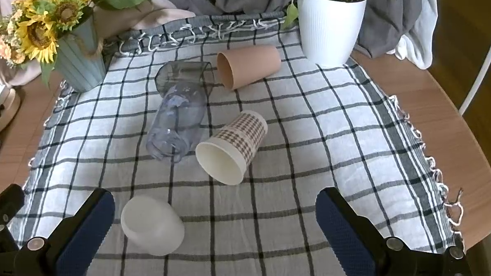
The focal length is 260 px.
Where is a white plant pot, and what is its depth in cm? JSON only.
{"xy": [331, 25], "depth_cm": 40.8}
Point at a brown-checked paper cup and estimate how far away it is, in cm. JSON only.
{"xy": [225, 155], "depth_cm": 30.6}
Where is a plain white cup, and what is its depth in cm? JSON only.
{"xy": [149, 222], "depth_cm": 25.3}
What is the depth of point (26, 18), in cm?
34.1
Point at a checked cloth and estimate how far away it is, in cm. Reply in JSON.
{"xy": [255, 260], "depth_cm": 26.7}
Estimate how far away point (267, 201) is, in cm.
31.9
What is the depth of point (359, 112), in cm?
39.3
